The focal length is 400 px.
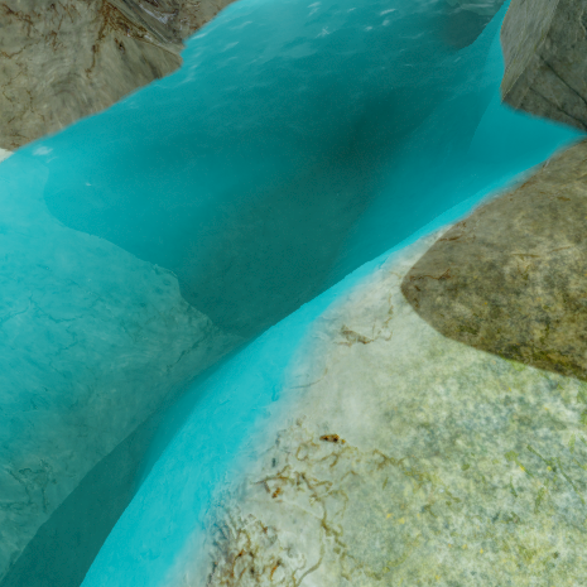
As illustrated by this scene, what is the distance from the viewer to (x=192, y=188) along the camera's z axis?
15.0 m

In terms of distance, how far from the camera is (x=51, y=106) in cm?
1321

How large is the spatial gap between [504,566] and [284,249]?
1227 centimetres

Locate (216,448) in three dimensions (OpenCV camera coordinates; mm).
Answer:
(-1157, 2373, 6298)

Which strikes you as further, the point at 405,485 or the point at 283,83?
the point at 283,83

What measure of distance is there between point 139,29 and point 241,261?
8.14 m

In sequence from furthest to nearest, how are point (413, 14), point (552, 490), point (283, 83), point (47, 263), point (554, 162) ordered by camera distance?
point (413, 14) → point (283, 83) → point (47, 263) → point (554, 162) → point (552, 490)

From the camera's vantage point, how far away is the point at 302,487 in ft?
16.9

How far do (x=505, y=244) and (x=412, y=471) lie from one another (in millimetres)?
3798

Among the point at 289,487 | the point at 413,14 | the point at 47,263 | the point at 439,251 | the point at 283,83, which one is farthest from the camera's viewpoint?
the point at 413,14

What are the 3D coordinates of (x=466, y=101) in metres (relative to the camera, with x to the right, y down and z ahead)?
(5.33, -5.90, 12.01)

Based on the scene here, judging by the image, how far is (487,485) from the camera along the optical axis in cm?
448

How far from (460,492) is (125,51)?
14827 millimetres

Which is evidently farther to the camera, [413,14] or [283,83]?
[413,14]

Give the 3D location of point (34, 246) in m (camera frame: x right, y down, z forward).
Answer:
(-7.72, -1.41, 12.75)

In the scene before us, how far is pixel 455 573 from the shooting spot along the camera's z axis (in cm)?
413

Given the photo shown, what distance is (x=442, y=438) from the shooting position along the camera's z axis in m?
4.90

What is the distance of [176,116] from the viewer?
14205mm

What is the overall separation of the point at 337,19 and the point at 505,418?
17.0 m

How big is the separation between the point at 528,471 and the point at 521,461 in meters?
0.12

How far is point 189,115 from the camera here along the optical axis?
47.0 feet

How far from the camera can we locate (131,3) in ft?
45.4

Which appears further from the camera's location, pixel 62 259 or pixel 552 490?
pixel 62 259
